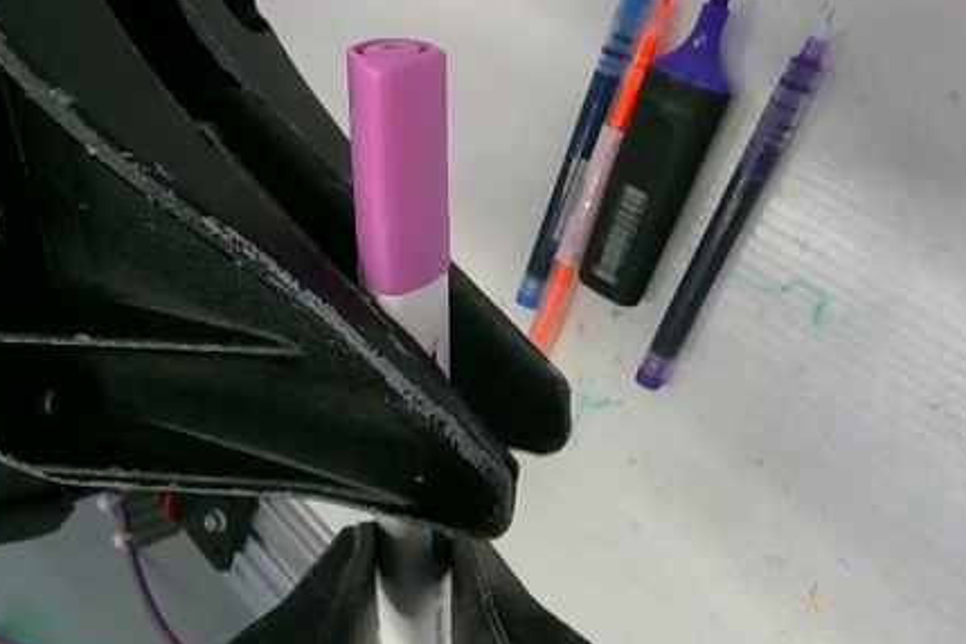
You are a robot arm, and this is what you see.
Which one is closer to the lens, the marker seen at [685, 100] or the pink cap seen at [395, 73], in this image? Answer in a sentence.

Looking at the marker seen at [685, 100] and the pink cap seen at [395, 73], what sits nearer the lens is the pink cap.

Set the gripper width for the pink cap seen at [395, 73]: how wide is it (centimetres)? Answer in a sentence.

The pink cap seen at [395, 73] has a width of 1.2 cm.

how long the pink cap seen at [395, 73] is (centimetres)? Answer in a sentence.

The estimated length of the pink cap seen at [395, 73] is 3.1 cm.

